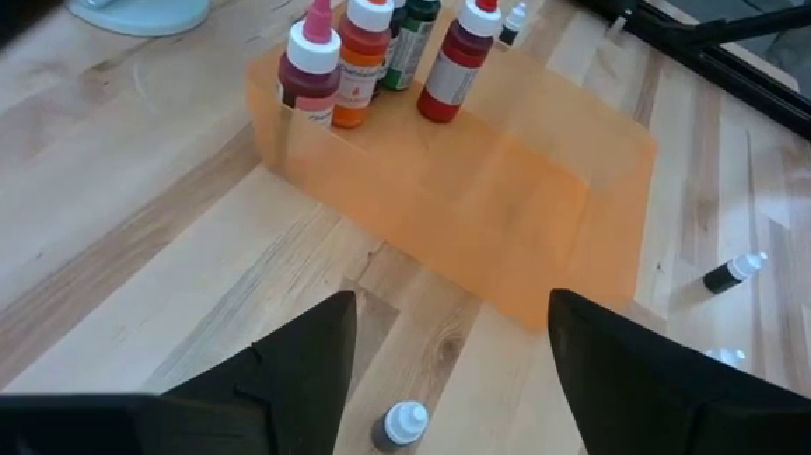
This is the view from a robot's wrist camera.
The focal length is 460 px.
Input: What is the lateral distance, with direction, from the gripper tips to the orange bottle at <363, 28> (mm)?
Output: Left 42 millimeters.
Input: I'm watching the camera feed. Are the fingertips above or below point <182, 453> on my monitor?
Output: Above.
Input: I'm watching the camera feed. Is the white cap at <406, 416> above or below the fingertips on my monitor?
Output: Below.
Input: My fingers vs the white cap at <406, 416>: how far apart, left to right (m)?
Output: Left 0.014 meters.
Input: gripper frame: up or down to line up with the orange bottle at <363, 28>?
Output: Up.
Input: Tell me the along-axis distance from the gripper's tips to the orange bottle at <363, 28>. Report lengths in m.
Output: Around 0.205 meters.
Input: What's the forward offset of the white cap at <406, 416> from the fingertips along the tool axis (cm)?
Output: Around 6.6 centimeters.
